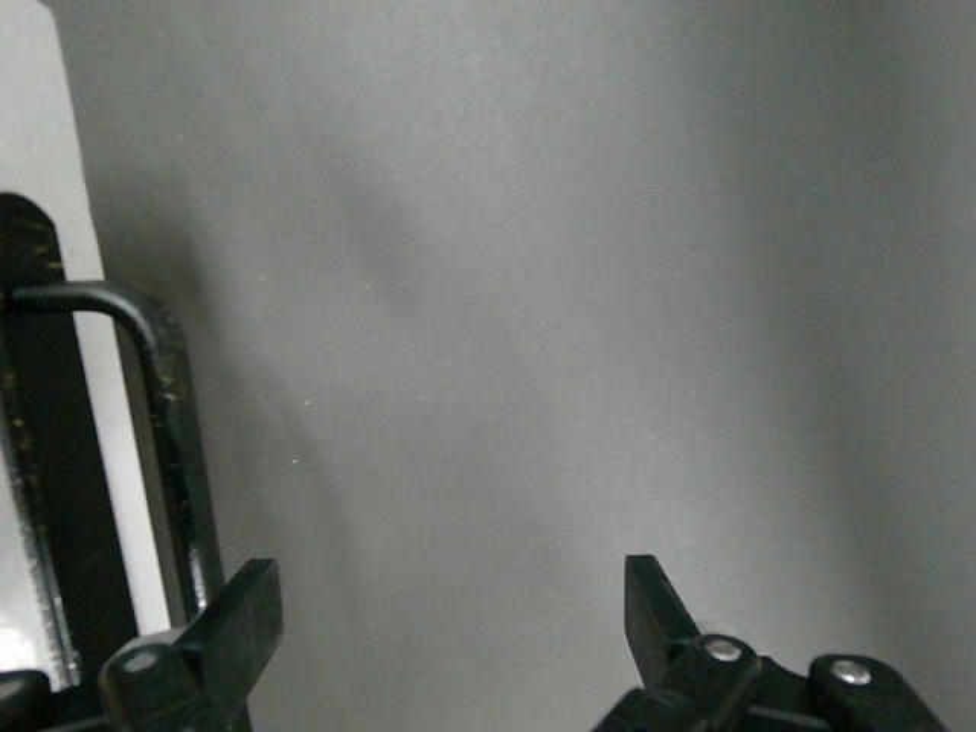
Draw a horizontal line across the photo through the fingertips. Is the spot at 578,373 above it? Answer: yes
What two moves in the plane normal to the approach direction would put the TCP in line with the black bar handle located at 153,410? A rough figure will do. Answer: left 75 millimeters; up 54 millimeters
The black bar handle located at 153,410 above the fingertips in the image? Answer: yes
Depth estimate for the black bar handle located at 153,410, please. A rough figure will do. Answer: 147 millimeters
